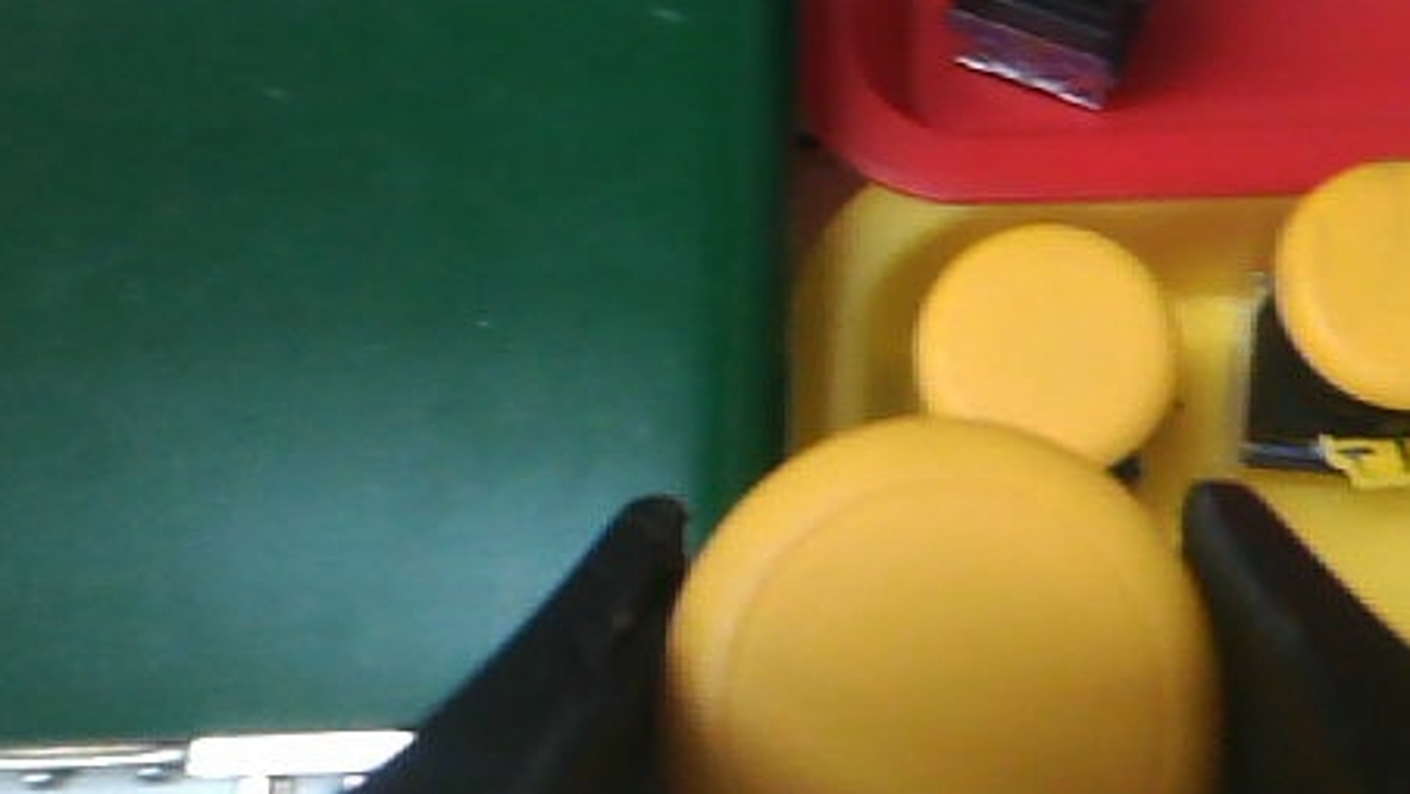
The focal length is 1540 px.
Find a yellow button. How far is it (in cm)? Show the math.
Location: (942, 664)
Endpoints: (667, 697), (1214, 697)
Apparent size = 1214 - 667 = 547 px
Physical size ≈ 3.4 cm
Distance = focal length × physical size / apparent size = 1540 × 3.4 / 547 = 9.6 cm
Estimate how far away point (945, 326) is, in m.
0.224
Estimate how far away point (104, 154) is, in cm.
24.5
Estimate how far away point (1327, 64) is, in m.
0.316
